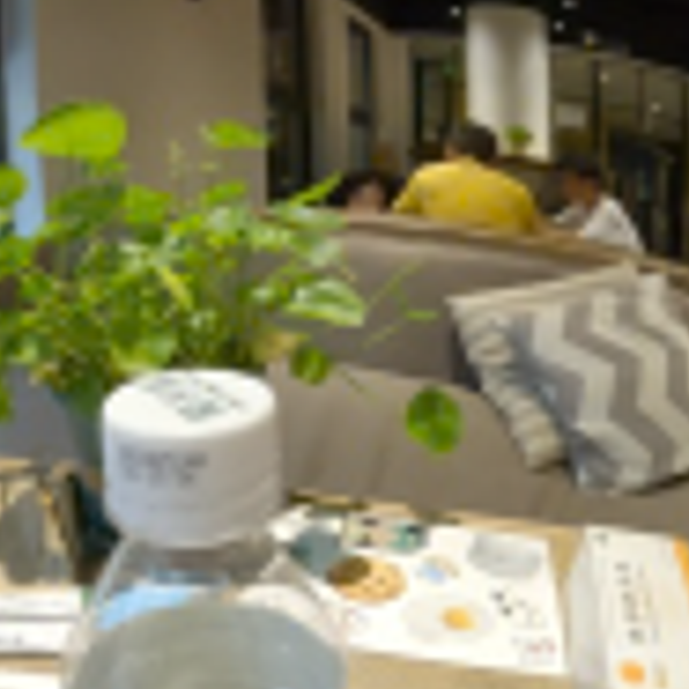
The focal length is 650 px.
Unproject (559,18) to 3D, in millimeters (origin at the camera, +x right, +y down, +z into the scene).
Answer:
(1887, -2857, 4689)

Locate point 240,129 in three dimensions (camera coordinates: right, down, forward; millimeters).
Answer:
(-71, -167, 472)

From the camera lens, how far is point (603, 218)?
2.49 m

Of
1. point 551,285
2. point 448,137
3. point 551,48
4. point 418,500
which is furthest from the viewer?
point 551,48

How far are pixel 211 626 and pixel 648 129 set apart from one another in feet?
19.85

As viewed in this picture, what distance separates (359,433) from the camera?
3.595ft

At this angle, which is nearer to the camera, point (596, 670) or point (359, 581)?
point (596, 670)

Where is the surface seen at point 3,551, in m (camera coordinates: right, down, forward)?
(-0.227, 0.131, 0.373)

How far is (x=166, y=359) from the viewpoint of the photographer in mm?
341

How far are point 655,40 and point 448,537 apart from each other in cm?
563.6

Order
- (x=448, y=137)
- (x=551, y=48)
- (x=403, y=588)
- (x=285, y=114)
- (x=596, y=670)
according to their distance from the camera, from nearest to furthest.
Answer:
(x=596, y=670) → (x=403, y=588) → (x=448, y=137) → (x=285, y=114) → (x=551, y=48)

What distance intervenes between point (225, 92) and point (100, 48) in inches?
41.02

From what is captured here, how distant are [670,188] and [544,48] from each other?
169.5 centimetres

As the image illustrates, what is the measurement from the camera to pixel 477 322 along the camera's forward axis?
126.9cm

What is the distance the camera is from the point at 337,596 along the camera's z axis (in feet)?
1.27

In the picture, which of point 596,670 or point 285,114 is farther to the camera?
point 285,114

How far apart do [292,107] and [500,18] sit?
1.92 meters

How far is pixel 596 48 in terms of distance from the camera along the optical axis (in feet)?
15.76

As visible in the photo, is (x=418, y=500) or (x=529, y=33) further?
(x=529, y=33)

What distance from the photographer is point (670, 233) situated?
518.0 centimetres

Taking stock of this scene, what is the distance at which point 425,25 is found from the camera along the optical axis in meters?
5.18

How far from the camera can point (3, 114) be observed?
1.54 meters

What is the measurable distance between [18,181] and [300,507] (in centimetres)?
33.0
